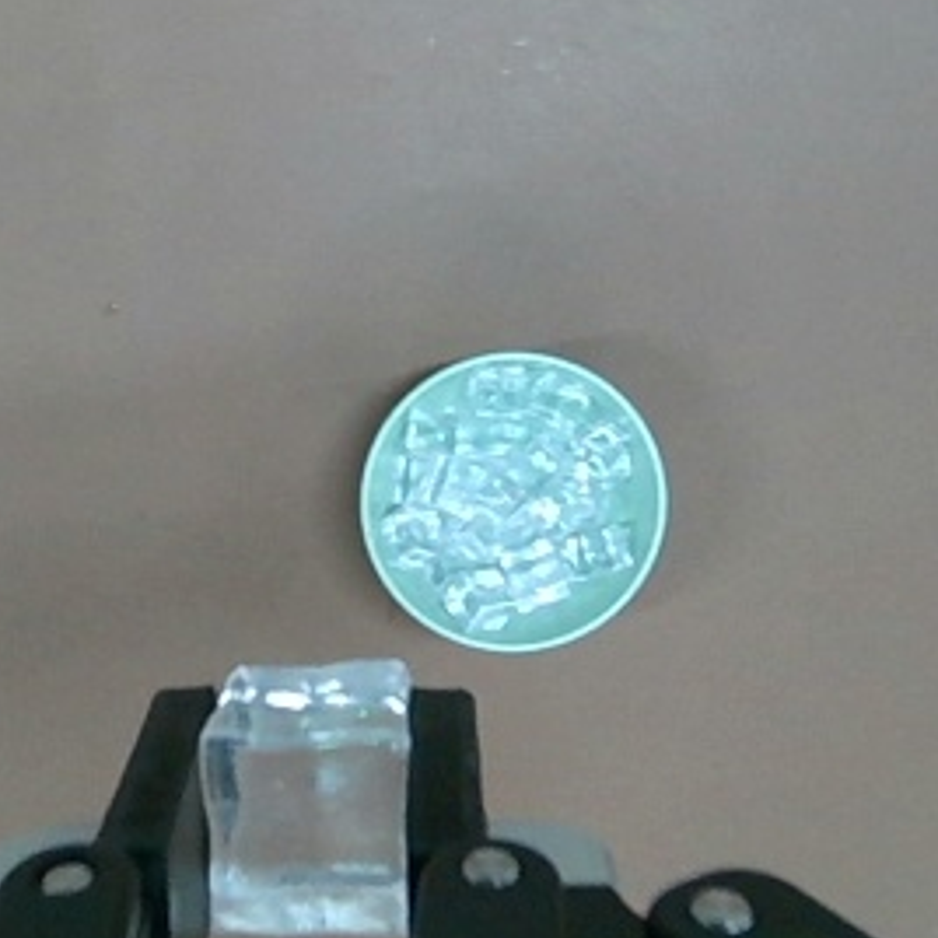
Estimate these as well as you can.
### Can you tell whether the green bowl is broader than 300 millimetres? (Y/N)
N

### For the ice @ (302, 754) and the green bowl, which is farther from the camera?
green bowl

